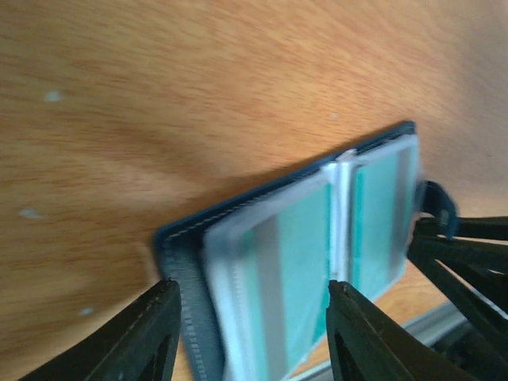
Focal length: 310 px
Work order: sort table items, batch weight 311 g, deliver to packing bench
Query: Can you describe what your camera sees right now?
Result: I see a dark-edged, box-like object with teal and whitish panels on a brown, wood-grained surface. Dark gripper fingers reach in from the bottom and the right, close to the object. The picture is somewhat blurry.
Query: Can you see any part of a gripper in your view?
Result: Yes, dark gripper fingers are visible at the edges of the view.
Query: Gripper needs to go left or right to reach the point at (305, 239)?
Result: Confirmed: right.
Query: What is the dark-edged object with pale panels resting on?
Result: It is resting on a brown, wood-like surface.
Query: Would the hand remain short of the point at (305, 239) following a 2 cm forward move along its axis? True or false?
Result: true
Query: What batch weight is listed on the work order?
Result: 311 g
